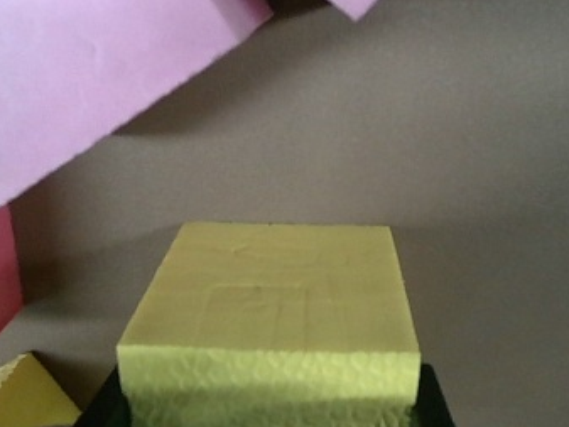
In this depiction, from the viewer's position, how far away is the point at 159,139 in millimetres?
183

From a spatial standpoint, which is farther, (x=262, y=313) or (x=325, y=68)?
(x=325, y=68)

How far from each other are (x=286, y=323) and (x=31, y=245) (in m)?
0.095

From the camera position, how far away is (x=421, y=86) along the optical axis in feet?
0.561

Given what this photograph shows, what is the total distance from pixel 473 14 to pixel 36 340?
16.3 centimetres

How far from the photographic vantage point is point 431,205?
18.4 centimetres

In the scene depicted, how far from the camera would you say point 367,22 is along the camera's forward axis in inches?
6.53

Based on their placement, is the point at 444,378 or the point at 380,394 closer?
the point at 380,394

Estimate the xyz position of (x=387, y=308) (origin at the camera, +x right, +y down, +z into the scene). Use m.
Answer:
(0.023, 0.021, 0.149)

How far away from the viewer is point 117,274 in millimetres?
201

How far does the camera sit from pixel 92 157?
18.7 cm

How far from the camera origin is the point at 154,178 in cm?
18.8

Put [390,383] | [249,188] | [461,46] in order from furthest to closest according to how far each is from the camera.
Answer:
1. [249,188]
2. [461,46]
3. [390,383]

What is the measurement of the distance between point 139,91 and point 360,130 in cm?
7.7

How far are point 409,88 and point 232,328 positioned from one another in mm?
79

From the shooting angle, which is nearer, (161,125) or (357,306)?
(357,306)

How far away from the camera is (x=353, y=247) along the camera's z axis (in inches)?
6.95

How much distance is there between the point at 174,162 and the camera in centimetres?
18.5

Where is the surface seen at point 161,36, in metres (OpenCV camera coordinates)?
(-0.021, -0.031, 0.112)

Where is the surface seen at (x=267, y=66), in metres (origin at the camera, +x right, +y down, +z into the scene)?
(-0.004, -0.039, 0.173)

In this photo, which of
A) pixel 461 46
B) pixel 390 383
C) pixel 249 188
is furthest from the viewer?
pixel 249 188

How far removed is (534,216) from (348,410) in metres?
0.083
